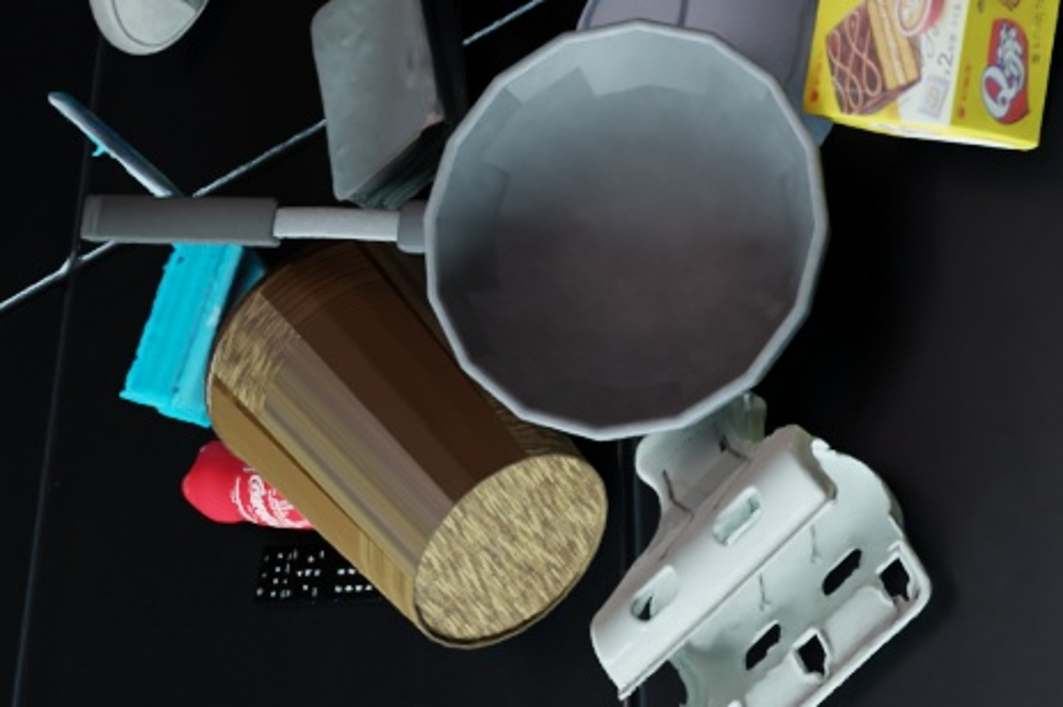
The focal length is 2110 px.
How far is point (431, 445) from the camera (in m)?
0.901
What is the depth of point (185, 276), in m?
1.050
